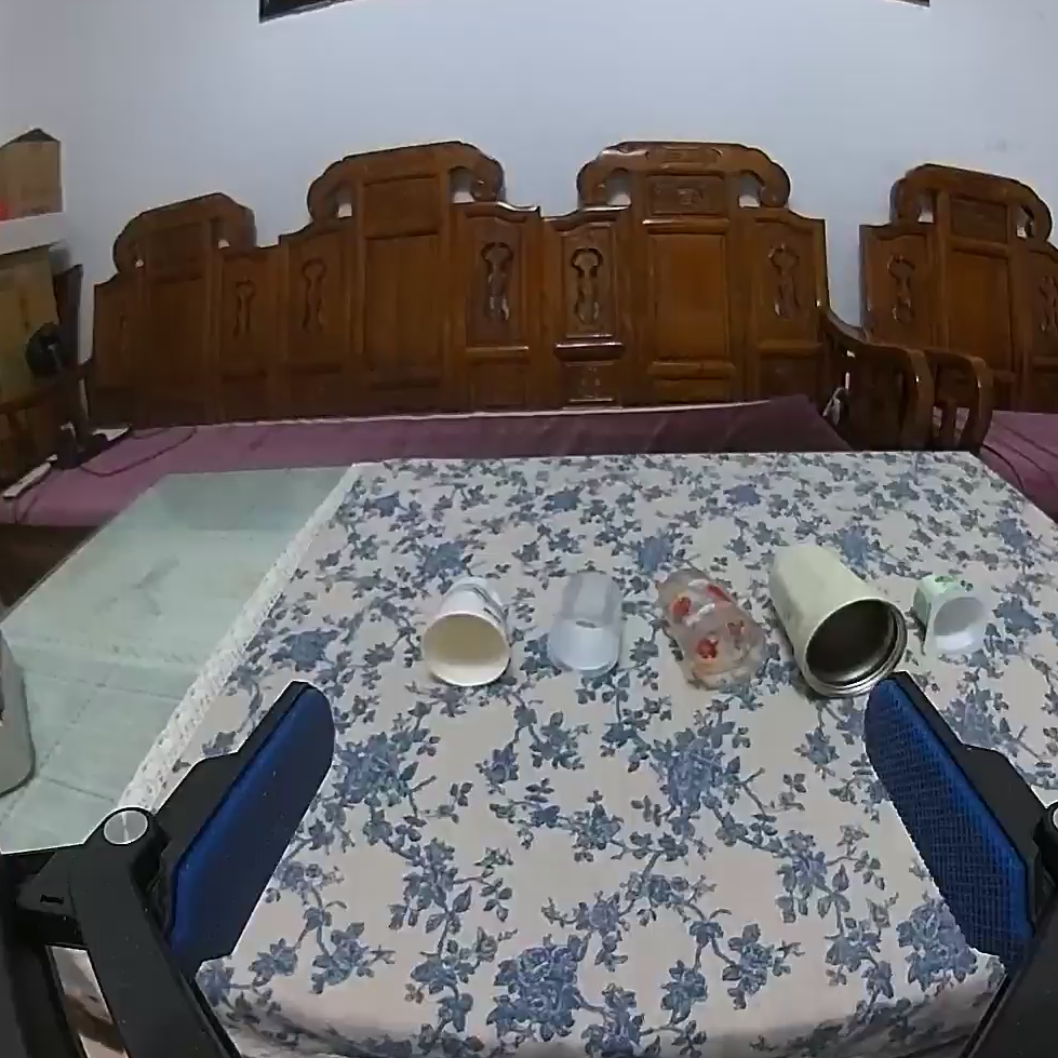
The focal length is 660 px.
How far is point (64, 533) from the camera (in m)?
1.104
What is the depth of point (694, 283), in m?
1.569
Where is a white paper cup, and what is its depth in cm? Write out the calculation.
Pixel: (467, 642)
Opposite edges: (424, 632), (509, 632)
Size in the image = 509 - 424 = 85 px
Actual size ≈ 7.0 cm
Distance from the camera = focal length * actual size / size in the image = 660 * 7.0 / 85 = 54.4 cm
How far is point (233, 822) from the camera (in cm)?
7.4
